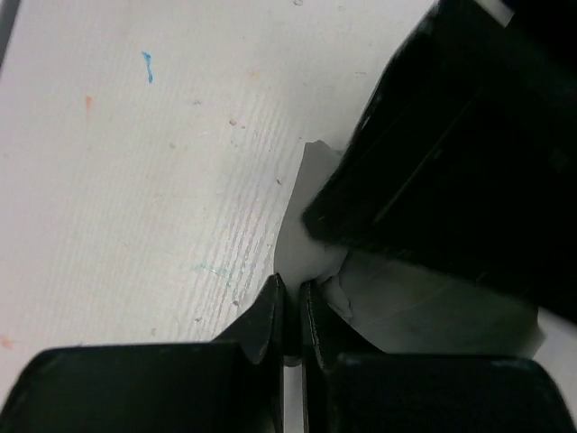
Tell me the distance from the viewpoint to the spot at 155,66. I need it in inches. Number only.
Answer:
7
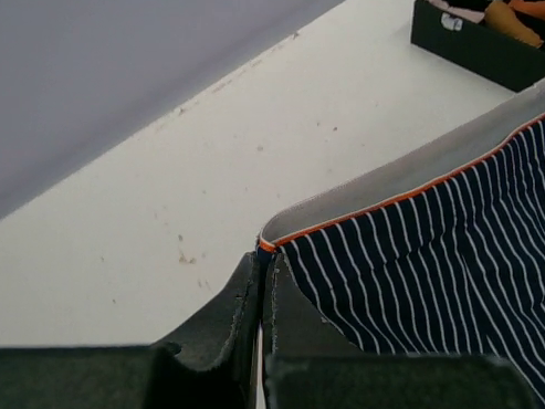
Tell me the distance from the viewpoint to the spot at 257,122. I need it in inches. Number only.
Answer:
25
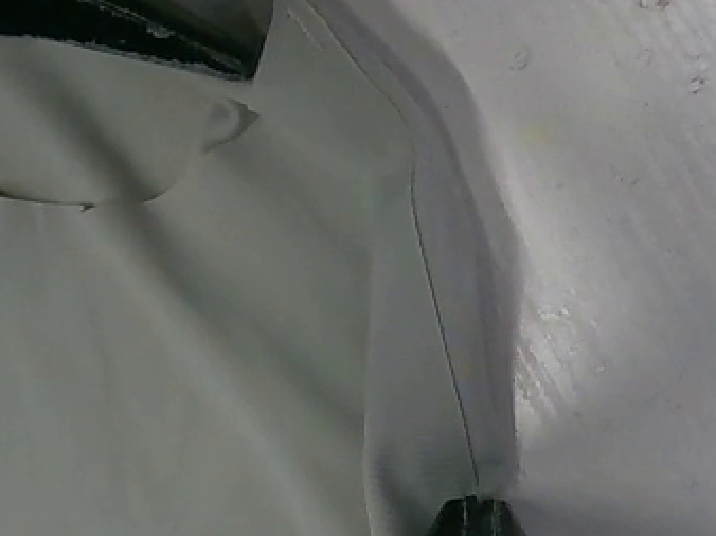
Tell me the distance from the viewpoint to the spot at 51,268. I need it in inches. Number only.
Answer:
7
